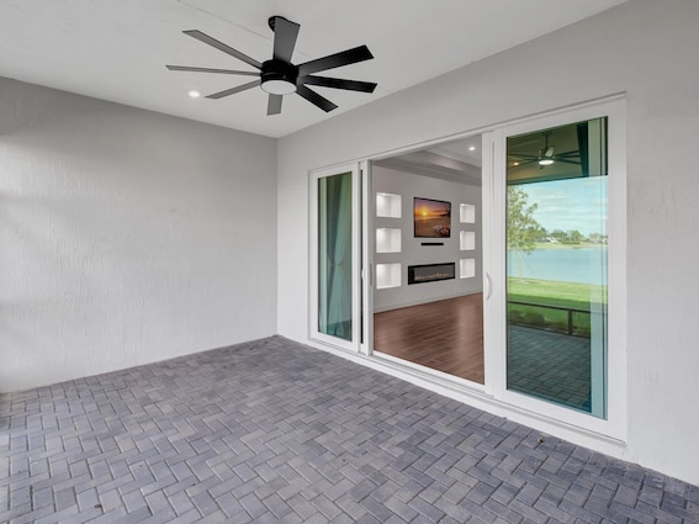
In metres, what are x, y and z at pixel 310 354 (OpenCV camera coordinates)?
(-0.52, 1.21, 4.76)

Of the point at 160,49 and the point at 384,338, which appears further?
the point at 384,338

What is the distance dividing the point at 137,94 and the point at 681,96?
4706 mm

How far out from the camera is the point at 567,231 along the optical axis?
2.76 meters

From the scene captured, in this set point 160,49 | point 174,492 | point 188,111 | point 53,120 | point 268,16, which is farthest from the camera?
point 188,111

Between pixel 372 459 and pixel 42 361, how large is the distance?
141 inches

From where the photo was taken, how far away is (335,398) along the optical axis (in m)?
3.45

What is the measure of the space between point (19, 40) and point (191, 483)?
3.58m

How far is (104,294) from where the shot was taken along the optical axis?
4142mm

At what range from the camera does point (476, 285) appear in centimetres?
981

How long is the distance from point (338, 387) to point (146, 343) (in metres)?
2.49

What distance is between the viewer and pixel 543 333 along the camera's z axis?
9.60ft

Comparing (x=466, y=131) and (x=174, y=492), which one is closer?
(x=174, y=492)

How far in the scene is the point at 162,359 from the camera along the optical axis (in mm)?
4540

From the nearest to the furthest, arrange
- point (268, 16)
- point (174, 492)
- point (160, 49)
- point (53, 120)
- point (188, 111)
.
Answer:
point (174, 492)
point (268, 16)
point (160, 49)
point (53, 120)
point (188, 111)

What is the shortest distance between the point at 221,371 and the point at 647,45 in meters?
4.66

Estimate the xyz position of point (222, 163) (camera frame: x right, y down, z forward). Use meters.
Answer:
(-1.76, -1.37, 5.05)

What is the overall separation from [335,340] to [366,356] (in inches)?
22.9

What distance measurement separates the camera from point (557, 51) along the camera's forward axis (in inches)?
107

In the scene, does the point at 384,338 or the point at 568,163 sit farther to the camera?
the point at 384,338

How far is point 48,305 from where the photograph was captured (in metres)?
3.81

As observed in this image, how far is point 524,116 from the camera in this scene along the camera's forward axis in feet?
9.52

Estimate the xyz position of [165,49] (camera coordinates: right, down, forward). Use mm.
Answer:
(-1528, -1765, 3029)
